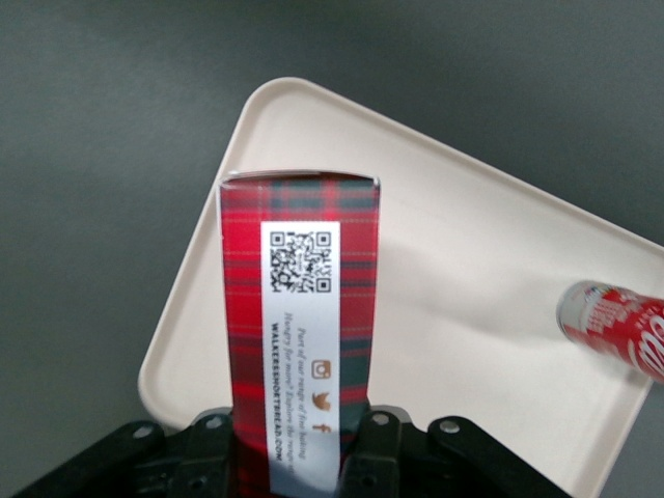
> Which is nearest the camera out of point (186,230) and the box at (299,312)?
the box at (299,312)
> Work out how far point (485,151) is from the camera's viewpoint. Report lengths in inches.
~12.1 inches
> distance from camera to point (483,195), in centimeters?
~31.0 centimeters
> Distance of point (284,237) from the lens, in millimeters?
~99 millimeters
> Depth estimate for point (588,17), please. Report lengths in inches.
~12.0 inches
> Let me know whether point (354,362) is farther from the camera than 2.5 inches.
yes
